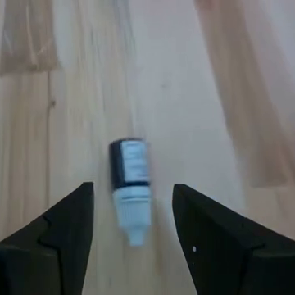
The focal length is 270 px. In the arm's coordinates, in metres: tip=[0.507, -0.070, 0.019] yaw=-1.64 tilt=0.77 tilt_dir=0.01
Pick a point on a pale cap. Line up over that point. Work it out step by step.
Pale cap: pixel (132, 208)
Where the gripper would land: (134, 200)
Gap right in the image ~ -0.001 m
Gap up in the image ~ -0.003 m
Image right, in the arm's axes = (cos(yaw), sin(yaw)) = (cos(-1.64), sin(-1.64)) = (-0.069, -0.998)
Image up, in the arm's axes = (-sin(yaw), cos(yaw)) = (0.998, -0.069)
Move = gap right * image right + gap up * image up = -0.001 * (-0.069, -0.998) + (-0.003) * (0.998, -0.069) = (-0.003, 0.001) m
Target = tip + move = (0.507, -0.070) + (-0.003, 0.001) = (0.504, -0.069) m
Length of the move = sqrt((-0.003)**2 + 0.001**2) = 0.003 m
Lined up before the move (within 0.02 m)? 0.003 < 0.02, so yes
